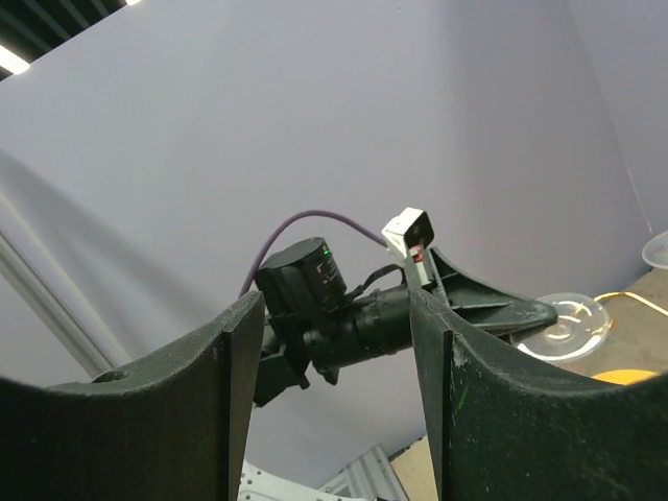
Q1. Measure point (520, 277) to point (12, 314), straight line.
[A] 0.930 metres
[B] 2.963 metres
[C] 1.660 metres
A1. A

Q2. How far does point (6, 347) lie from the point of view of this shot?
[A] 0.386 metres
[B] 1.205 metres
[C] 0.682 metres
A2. C

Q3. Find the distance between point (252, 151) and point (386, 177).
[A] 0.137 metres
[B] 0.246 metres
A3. B

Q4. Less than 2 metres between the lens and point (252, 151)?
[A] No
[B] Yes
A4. B

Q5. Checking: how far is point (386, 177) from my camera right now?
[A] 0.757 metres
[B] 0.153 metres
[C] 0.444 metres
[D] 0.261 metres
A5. A

